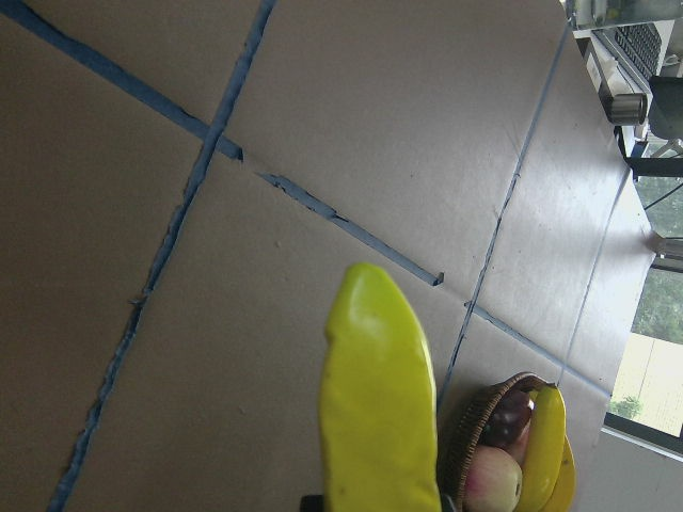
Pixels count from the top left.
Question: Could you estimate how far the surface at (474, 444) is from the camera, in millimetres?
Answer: That's 569mm.

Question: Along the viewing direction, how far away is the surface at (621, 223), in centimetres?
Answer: Roughly 99.7cm.

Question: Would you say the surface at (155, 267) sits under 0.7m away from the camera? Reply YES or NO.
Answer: YES

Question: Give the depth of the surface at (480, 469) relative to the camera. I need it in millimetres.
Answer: Approximately 585mm.

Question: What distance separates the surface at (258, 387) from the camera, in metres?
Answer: 0.379m from the camera.

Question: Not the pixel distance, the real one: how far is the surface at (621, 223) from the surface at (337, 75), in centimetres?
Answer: About 83.9cm apart.

